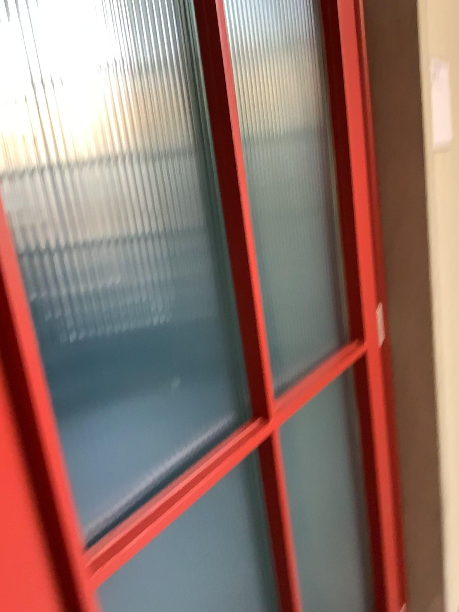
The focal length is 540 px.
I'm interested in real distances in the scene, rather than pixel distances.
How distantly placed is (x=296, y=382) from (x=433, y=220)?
78cm

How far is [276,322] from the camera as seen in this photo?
1.34 meters

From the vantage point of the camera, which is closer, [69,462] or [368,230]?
[69,462]

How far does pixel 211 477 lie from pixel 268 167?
882mm

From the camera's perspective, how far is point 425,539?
147 centimetres

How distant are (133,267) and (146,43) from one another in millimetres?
292

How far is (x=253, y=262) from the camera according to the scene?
84 centimetres

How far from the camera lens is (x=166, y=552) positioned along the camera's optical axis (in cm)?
75

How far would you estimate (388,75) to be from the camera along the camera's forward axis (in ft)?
3.87

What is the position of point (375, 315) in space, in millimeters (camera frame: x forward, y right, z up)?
(1241, 340, -21)

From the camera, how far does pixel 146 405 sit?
2.33 feet

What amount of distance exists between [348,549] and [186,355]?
2.69 feet

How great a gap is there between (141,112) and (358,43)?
70cm

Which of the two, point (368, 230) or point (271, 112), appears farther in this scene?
point (271, 112)

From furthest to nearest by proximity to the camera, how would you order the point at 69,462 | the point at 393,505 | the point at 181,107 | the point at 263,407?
1. the point at 393,505
2. the point at 263,407
3. the point at 181,107
4. the point at 69,462

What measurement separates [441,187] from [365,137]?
0.41m

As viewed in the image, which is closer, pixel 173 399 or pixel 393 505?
pixel 173 399

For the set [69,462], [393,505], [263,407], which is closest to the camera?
[69,462]

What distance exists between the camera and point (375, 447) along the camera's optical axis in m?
1.26

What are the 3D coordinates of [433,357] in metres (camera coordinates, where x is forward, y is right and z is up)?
(1.35, 0.51, -0.13)

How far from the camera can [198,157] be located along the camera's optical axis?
0.80m

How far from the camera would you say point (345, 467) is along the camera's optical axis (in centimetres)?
131

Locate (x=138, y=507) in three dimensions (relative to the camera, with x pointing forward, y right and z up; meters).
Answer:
(0.68, -0.11, -0.25)
